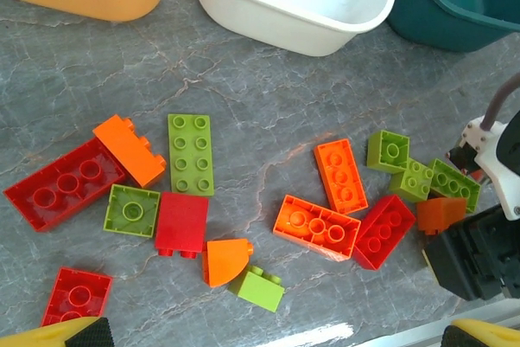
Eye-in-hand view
To get the orange brick at (144,166) over to the white tub at (313,28), would it have to go right or left in the image? -> right
The lime green brick at (191,157) is where the white tub at (313,28) has to end up. Which way does it move, left or right? -> left
Judging by the image, which way, down or up, should the white tub at (313,28) go to reach the orange brick at (144,166)? -> down
